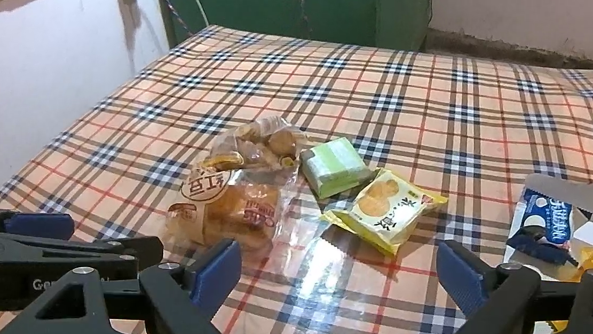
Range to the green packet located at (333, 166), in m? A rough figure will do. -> 0.35m
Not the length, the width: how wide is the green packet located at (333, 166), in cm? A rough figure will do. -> 5cm
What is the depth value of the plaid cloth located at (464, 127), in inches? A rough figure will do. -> 17in
